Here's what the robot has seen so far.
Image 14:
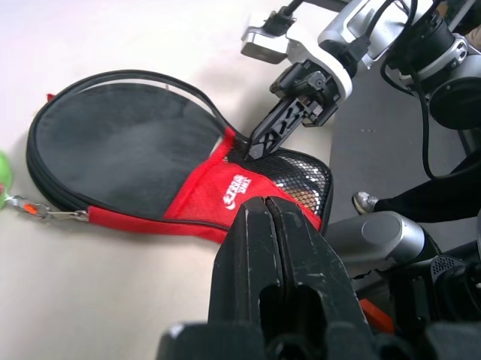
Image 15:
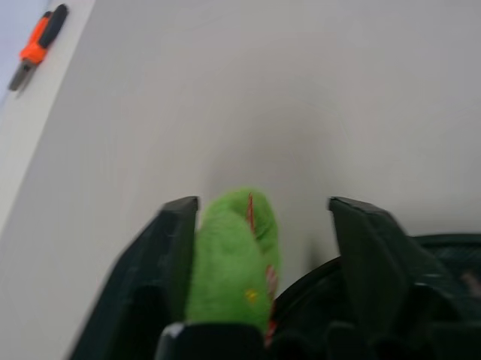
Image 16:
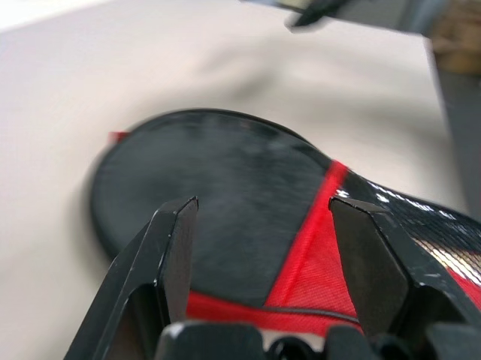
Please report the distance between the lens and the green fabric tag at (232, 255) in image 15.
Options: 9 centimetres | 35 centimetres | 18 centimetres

9 centimetres

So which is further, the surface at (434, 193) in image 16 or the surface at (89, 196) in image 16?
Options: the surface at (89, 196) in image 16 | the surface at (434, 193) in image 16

the surface at (434, 193) in image 16

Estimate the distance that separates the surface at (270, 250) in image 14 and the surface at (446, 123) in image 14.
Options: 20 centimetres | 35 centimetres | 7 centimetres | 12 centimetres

35 centimetres

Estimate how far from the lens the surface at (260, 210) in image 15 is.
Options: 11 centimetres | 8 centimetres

11 centimetres

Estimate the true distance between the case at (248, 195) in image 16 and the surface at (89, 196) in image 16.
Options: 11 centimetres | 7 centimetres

11 centimetres

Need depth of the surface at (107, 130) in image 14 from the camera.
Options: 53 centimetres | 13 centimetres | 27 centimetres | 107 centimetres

27 centimetres

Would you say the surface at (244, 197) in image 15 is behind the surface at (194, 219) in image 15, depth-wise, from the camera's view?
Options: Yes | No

Yes

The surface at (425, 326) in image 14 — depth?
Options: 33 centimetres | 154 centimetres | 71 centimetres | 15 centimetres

33 centimetres

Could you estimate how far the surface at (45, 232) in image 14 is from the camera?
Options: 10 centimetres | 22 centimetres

22 centimetres

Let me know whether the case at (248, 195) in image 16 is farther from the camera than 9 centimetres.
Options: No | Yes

Yes

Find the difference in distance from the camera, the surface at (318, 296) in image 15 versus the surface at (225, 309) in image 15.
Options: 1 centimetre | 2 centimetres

2 centimetres

